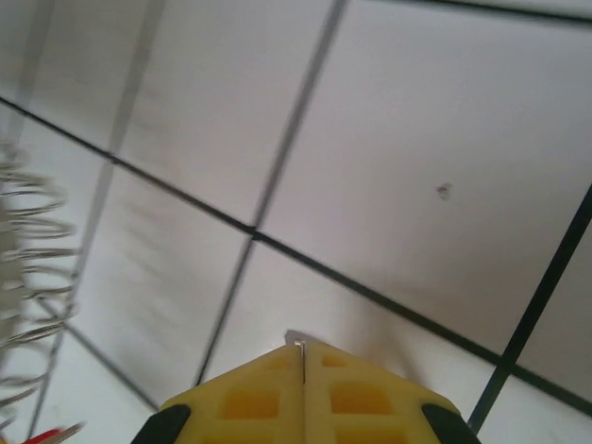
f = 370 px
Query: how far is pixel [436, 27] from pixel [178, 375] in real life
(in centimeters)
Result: 17.6 centimeters or so.
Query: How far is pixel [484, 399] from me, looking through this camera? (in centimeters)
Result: 11.4 centimeters from the camera.
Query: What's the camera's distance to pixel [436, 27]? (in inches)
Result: Close to 4.9 inches.
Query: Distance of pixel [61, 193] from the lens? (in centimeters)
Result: Roughly 21.7 centimeters.
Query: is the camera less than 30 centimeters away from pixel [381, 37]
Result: Yes.
